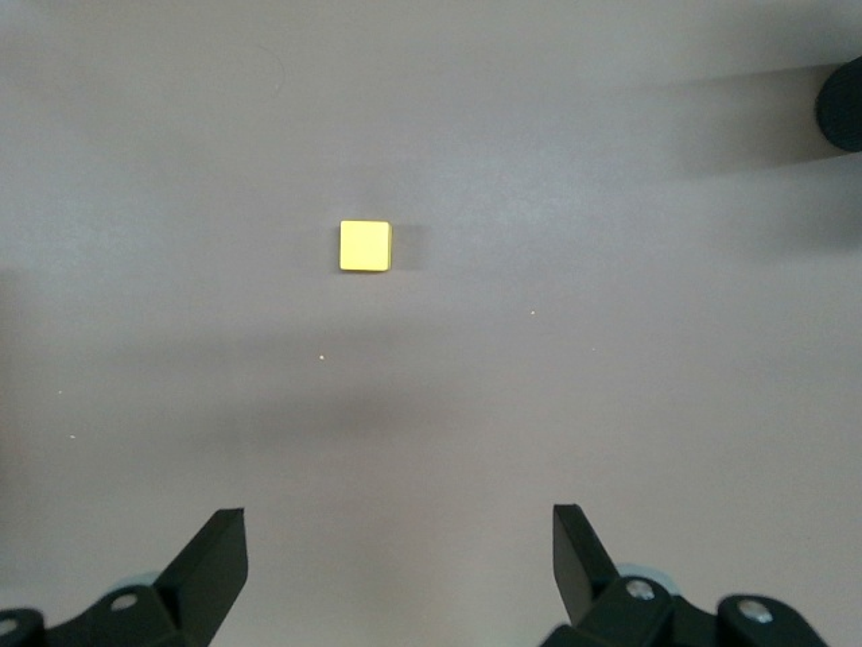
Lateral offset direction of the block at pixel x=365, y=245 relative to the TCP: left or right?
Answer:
left
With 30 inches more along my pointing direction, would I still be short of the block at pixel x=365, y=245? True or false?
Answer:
false
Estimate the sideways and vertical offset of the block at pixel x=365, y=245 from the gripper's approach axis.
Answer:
2.2 inches left / 3.9 inches up
